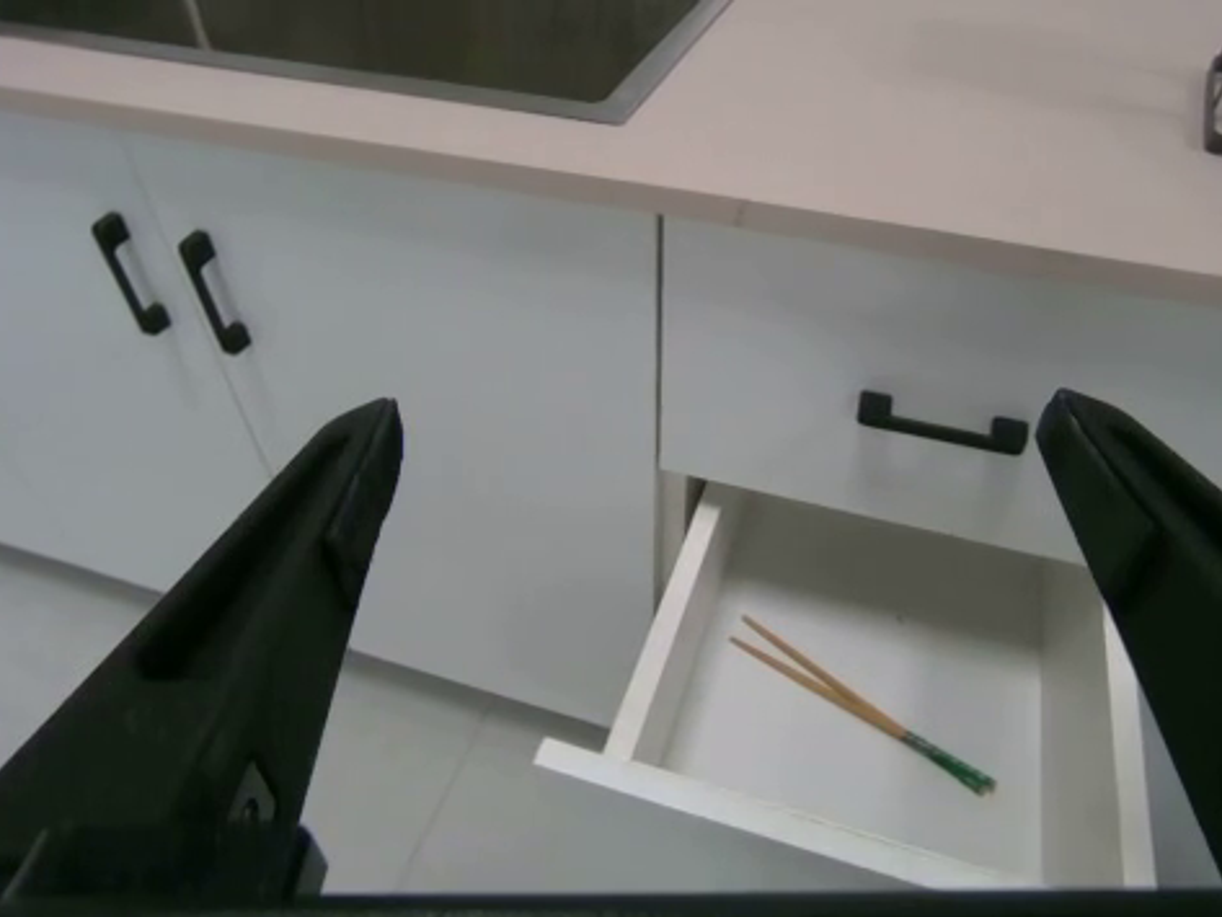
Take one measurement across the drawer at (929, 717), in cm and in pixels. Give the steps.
True size ≈ 32.4 cm
Edge pixels: (644, 652), (1143, 767)
Apparent size = sqrt((1143 - 644)^2 + (767 - 652)^2) = 512 px
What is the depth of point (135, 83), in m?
0.565
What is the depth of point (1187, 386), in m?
0.475
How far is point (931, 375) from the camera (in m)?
0.517
